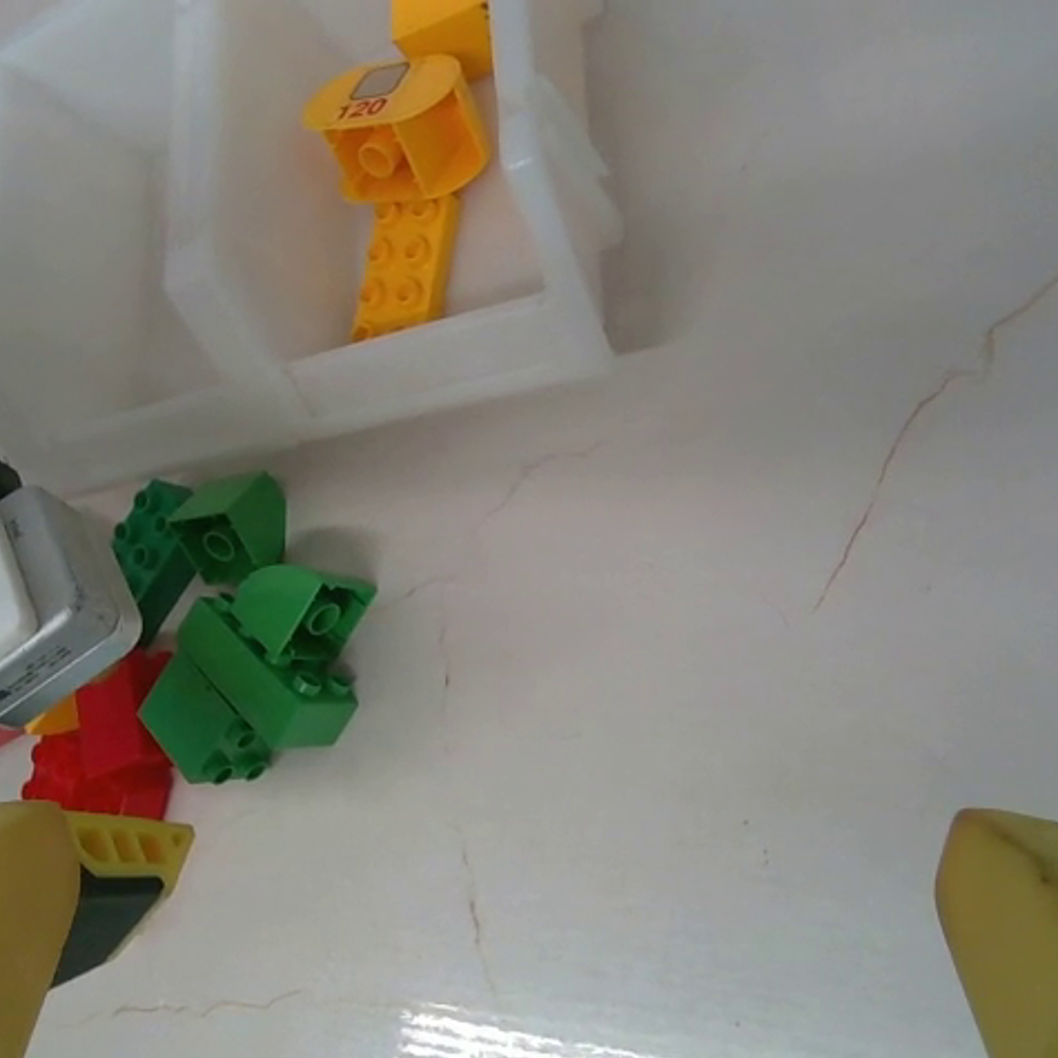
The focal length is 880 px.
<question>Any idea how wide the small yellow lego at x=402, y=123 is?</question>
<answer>about 5.2 cm</answer>
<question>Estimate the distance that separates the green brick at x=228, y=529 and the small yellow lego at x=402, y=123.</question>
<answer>about 15.6 cm</answer>
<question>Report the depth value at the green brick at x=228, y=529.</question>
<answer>about 32.8 cm</answer>
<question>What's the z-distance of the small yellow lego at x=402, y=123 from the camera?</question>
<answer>about 28.6 cm</answer>
